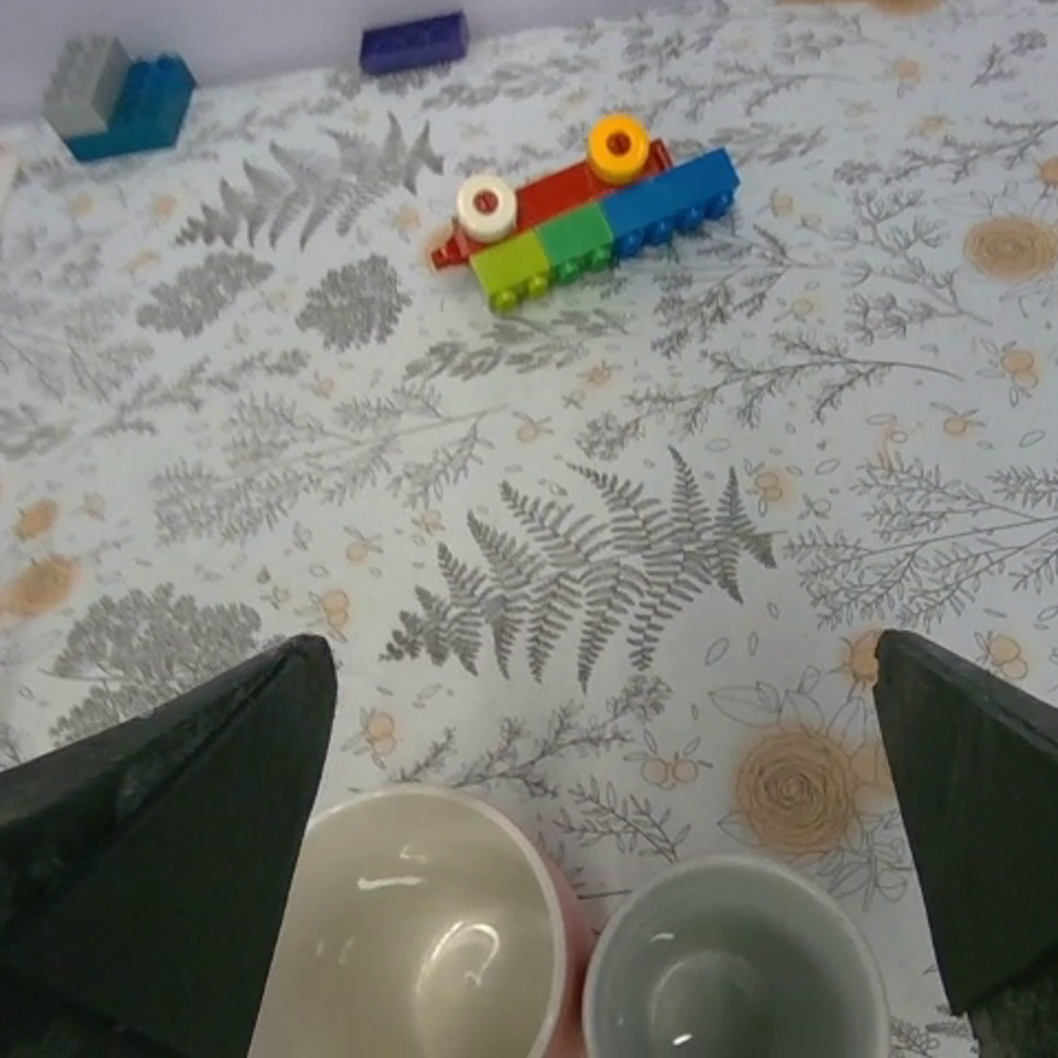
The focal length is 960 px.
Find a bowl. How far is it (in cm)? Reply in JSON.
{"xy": [730, 975], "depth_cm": 29.1}
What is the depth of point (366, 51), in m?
0.563
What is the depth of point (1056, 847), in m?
0.089
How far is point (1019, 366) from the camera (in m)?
0.391
